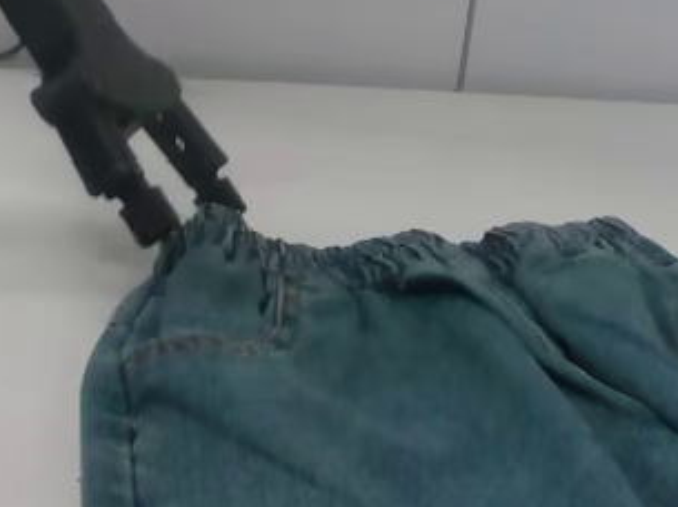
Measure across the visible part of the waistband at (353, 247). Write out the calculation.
True size ≈ 23.5 cm
Edges: (168, 241), (675, 258)
Apparent size = √((675 - 168)² + (258 - 241)²) = 507 px
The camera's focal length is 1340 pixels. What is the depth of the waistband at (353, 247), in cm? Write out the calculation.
Distance = focal length · true size / apparent size = 1340 · 23.5 / 507 = 62.1 cm
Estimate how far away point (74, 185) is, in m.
0.70
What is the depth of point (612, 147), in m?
0.86
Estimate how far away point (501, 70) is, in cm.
96.7
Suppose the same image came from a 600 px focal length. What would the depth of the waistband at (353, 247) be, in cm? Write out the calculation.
Distance = focal length · true size / apparent size = 600 · 23.5 / 507 = 27.8 cm
